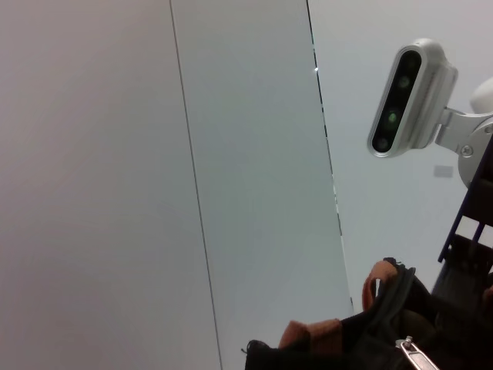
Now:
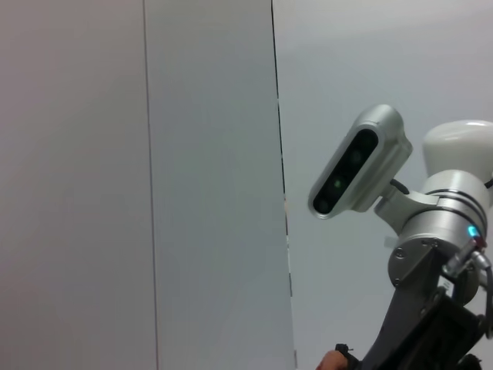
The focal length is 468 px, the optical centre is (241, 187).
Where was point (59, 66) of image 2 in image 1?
[87, 21]
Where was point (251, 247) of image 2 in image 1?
[296, 190]
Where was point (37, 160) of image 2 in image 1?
[77, 114]
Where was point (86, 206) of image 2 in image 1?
[129, 156]
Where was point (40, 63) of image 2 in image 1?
[68, 19]
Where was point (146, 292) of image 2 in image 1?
[196, 235]
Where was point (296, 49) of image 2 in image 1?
out of view
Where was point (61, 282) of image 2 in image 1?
[114, 228]
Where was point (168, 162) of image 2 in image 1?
[204, 109]
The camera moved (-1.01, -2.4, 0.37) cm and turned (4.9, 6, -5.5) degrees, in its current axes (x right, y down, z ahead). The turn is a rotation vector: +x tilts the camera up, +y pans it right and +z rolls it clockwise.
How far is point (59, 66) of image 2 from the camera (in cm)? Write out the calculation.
Same point in image 1: (87, 21)
Lens distortion: small
Corrected for the turn = (87, 21) rotated by (-4.9, -6, 5.5) degrees = (51, 43)
Parallax in y = 43 − 66 = -23 px
Pixels from centre = 43 − 187 = -144 px
Depth = (focal length × move down − pixels from centre × move ahead) ÷ parallax = (468 × (-2.4) − (-144) × 0.37) ÷ (-23) = (-1123.2 − (-53.28)) ÷ (-23) = -1069.92 ÷ (-23) = 46.5 cm
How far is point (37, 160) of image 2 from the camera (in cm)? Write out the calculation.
Same point in image 1: (77, 114)
Lens distortion: small
Corrected for the turn = (77, 114) rotated by (-4.9, -6, 5.5) degrees = (28, 134)
Parallax in y = 134 − 160 = -26 px
Pixels from centre = 134 − 187 = -53 px
Depth = (focal length × move down − pixels from centre × move ahead) ÷ parallax = (468 × (-2.4) − (-53) × 0.37) ÷ (-26) = (-1123.2 − (-19.61)) ÷ (-26) = -1103.59 ÷ (-26) = 42.4 cm
